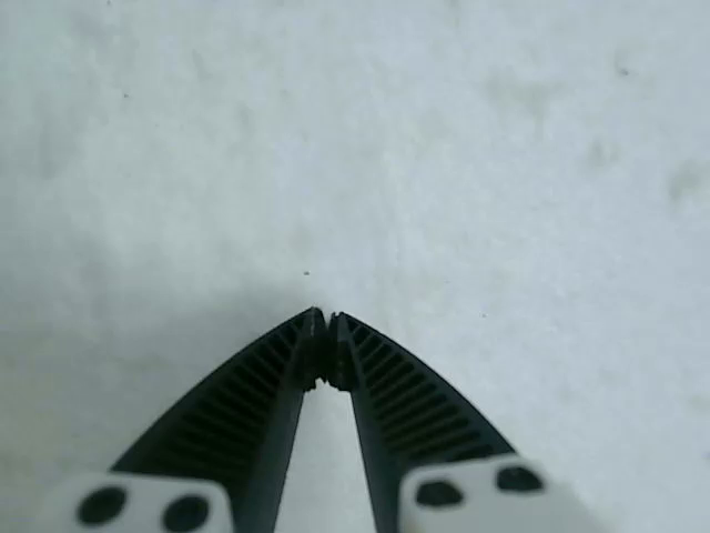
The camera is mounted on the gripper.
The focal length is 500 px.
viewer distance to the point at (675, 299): 15.0 centimeters
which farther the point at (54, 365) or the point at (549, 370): the point at (549, 370)
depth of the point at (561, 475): 14.3 centimeters
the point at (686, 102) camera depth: 15.3 centimeters
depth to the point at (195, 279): 12.7 centimeters
